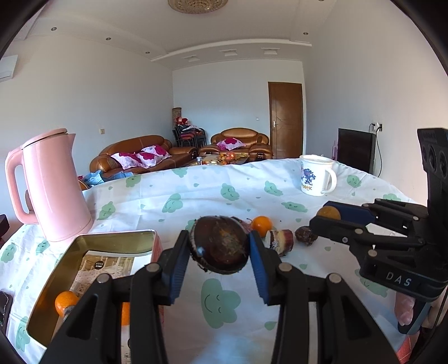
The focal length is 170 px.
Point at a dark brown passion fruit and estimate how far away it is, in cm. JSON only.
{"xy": [220, 248], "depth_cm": 9.8}
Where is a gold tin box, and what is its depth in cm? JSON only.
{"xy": [112, 238], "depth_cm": 21.7}
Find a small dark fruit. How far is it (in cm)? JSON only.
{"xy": [307, 236], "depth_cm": 23.1}
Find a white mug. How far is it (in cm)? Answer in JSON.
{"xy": [316, 175], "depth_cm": 38.4}
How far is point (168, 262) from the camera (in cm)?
8.1
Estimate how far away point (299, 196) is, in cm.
41.1
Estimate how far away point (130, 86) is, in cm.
263.3
